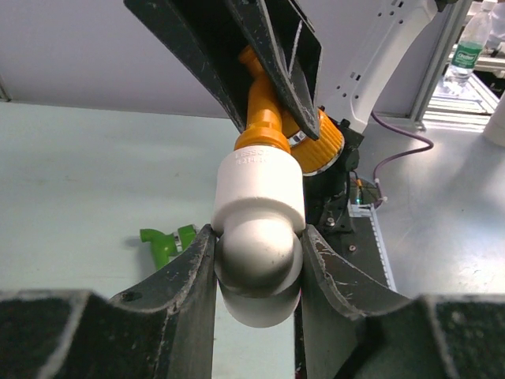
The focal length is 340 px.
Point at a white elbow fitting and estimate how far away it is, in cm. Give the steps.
Pixel: (259, 201)
Edges: (250, 325), (264, 146)
Size in pixels = sqrt((264 - 250)^2 + (325 - 146)^2) = 180 px
True size: about 7.0 cm
Distance from the camera = focal length * true size / size in pixels = 340 * 7.0 / 180 = 13.2 cm
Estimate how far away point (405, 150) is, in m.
0.730
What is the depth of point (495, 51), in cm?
119.6
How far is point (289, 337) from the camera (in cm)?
41.1
